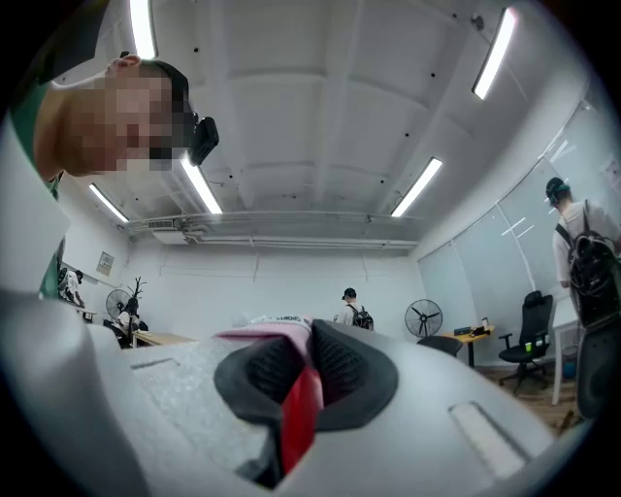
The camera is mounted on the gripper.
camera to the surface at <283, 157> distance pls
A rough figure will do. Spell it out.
Two hundred forty-three centimetres.
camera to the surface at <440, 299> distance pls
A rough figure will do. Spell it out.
Two hundred forty-six centimetres.
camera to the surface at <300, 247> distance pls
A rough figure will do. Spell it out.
Three hundred ten centimetres.
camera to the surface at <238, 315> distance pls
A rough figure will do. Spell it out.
Two hundred fifty-eight centimetres.
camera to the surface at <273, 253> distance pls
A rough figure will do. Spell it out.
Three hundred forty-one centimetres.
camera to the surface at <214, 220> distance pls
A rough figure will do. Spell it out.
Three hundred four centimetres.
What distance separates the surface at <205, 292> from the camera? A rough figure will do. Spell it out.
Two hundred eighty centimetres.
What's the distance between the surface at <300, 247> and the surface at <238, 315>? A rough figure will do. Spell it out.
One hundred ninety centimetres.
